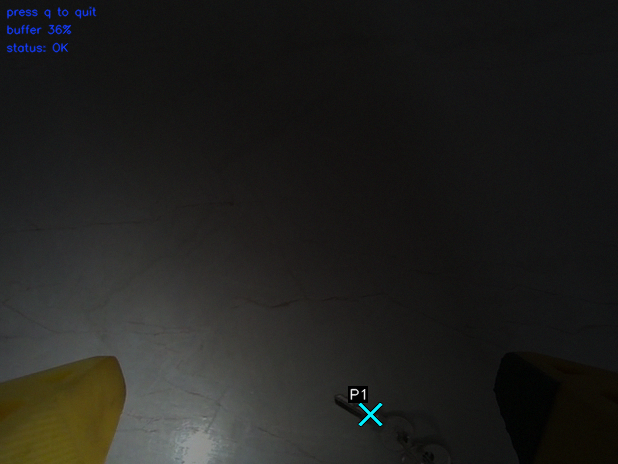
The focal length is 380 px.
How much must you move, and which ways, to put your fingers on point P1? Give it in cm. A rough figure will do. About 3 centimetres right, 8 centimetres down and 5 centimetres forward.
